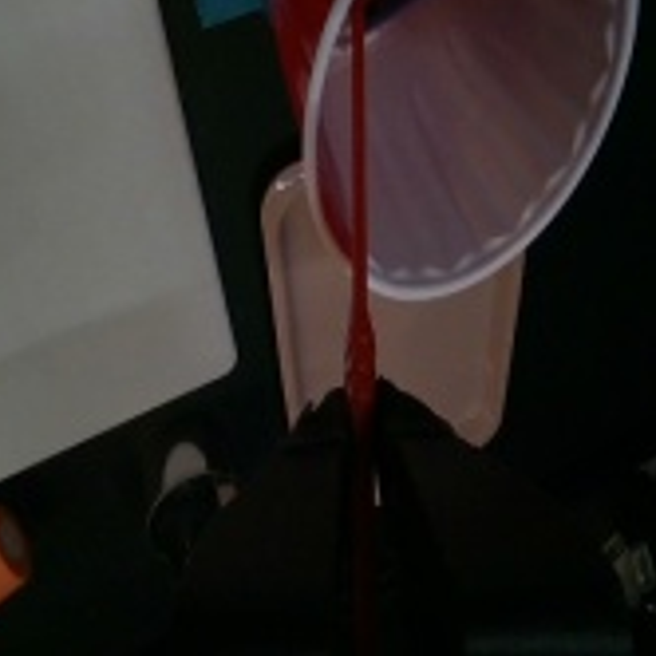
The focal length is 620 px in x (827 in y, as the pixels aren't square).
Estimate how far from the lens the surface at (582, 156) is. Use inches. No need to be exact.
I'd say 7 inches.
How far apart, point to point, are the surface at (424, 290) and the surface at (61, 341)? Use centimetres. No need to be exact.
Looks like 17 centimetres.
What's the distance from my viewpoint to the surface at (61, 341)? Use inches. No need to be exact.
11 inches.
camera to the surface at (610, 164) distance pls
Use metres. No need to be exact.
It's 0.35 metres away.
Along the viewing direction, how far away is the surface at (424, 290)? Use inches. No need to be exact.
Its depth is about 8 inches.
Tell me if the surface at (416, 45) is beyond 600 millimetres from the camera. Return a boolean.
false
